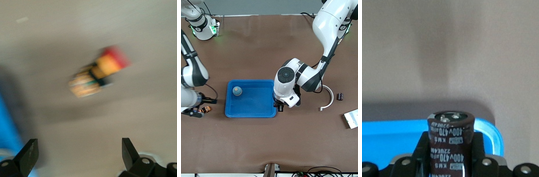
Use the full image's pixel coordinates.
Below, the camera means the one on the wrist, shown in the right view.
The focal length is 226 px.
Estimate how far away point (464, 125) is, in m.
0.13
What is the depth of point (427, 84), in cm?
25.7
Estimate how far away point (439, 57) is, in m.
0.25
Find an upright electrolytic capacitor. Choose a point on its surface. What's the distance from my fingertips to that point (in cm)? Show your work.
Where the fingertips would meet: pixel (451, 153), depth ≈ 16.4 cm
Upright electrolytic capacitor: pixel (449, 150), depth ≈ 13.1 cm
Ahead = object depth − fingertip depth = 13.1 − 16.4 = -3.3 cm
Right of the fingertips ≈ 0.1 cm
Down from the fingertips ≈ -1.4 cm
Distance = √(ahead² + right² + down²) = √((-3.3)² + 0.1² + (-1.4)²) = 3.6 cm
